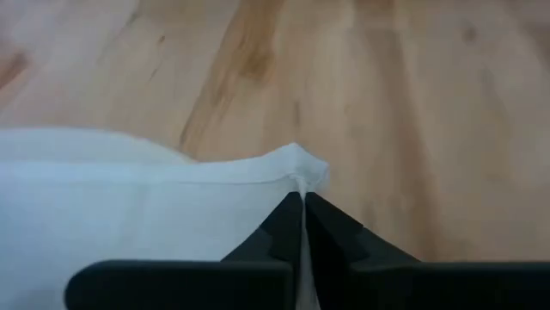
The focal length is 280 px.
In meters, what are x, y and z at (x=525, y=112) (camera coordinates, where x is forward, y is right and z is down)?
(0.159, 0.144, -0.026)

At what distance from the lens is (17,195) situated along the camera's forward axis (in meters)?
0.143

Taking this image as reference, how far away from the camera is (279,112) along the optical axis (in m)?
0.170

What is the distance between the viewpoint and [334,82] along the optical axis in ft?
0.602

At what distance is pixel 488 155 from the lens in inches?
5.66

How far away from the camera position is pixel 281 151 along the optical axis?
151 millimetres

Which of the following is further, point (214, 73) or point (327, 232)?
point (214, 73)

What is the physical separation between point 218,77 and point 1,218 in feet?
0.457

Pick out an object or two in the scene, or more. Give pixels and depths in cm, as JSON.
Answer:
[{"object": "cloth", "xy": [102, 198], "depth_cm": 13.9}]

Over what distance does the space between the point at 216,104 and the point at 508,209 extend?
0.163 meters

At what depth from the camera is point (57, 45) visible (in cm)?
22.7

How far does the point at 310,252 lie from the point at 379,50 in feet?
0.549

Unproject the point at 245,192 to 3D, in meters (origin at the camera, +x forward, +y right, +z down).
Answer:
(0.137, -0.016, 0.017)

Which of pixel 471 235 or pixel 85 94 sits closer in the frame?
pixel 471 235

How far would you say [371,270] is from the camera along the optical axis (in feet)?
0.166

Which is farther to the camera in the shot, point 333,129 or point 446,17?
point 446,17

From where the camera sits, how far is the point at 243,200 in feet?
0.441

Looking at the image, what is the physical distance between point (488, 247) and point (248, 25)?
21.8 cm
